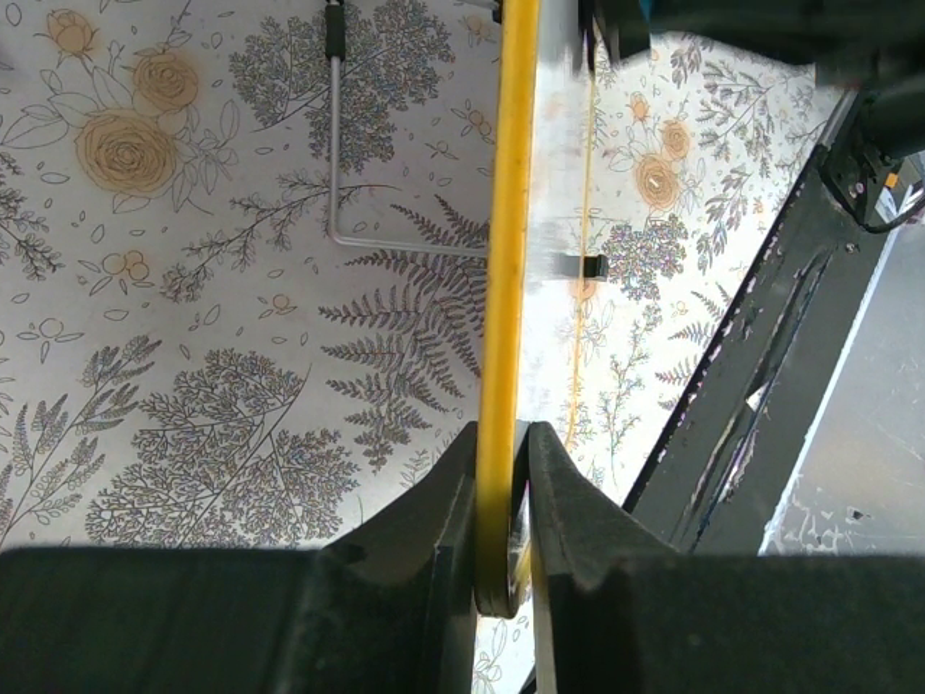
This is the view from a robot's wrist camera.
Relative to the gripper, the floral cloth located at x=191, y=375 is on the left.
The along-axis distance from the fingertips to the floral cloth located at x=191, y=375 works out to 9.4 cm.
